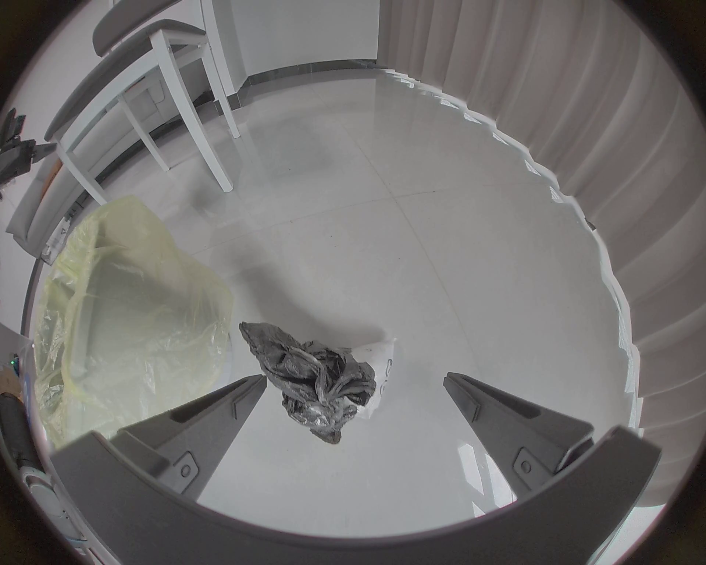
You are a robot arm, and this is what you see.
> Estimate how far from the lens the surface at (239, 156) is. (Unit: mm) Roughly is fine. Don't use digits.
four hundred ninety-one millimetres
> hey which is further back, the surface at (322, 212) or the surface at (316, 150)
the surface at (316, 150)
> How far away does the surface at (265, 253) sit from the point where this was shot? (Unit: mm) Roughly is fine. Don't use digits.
three hundred thirty-eight millimetres
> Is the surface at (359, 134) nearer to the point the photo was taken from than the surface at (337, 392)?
no
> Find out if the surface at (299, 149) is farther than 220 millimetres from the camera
yes
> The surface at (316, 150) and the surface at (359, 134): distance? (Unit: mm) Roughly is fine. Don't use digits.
one hundred sixty-three millimetres
